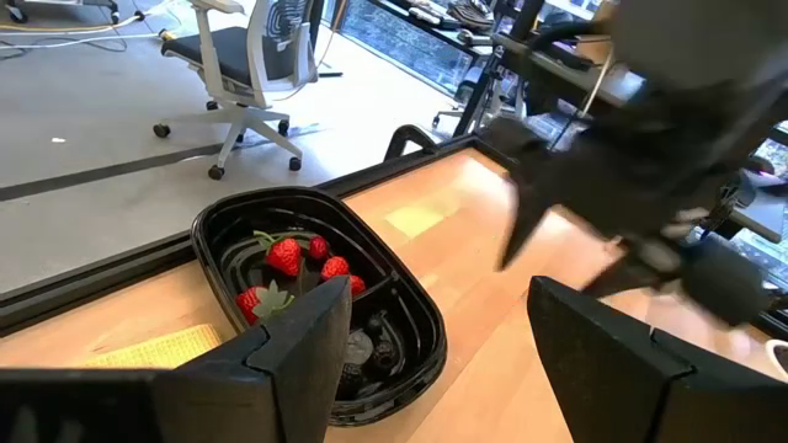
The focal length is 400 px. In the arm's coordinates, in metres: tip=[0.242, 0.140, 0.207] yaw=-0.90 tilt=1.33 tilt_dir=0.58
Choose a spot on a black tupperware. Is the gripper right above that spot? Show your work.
Black tupperware: pixel (395, 309)
Where the gripper would land: below the image
Error right in the image ≈ 0.054 m
Error up in the image ≈ 0.172 m
Image right, in the arm's axes = (cos(yaw), sin(yaw)) = (cos(-0.90), sin(-0.90)) = (0.622, -0.783)
Image up, in the arm's axes = (-sin(yaw), cos(yaw)) = (0.783, 0.622)
Move = error right × image right + error up × image up = 0.054 × (0.622, -0.783) + 0.172 × (0.783, 0.622) = (0.168, 0.065) m
New position = tip + move = (0.242, 0.140) + (0.168, 0.065) = (0.410, 0.205) m
Distance to move = √(0.168² + 0.065²) = 0.180 m
Lined up (within 0.02 m)? 0.180 ≥ 0.02, so no
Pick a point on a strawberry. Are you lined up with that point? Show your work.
Strawberry: pixel (286, 250)
Where the gripper would land: below the image
Error right in the image ≈ -0.055 m
Error up in the image ≈ 0.214 m
Image right, in the arm's axes = (cos(yaw), sin(yaw)) = (cos(-0.90), sin(-0.90)) = (0.622, -0.783)
Image up, in the arm's axes = (-sin(yaw), cos(yaw)) = (0.783, 0.622)
Move = error right × image right + error up × image up = -0.055 × (0.622, -0.783) + 0.214 × (0.783, 0.622) = (0.133, 0.176) m
New position = tip + move = (0.242, 0.140) + (0.133, 0.176) = (0.375, 0.316) m
Distance to move = √(0.133² + 0.176²) = 0.221 m
Lined up (within 0.02 m)? 0.221 ≥ 0.02, so no
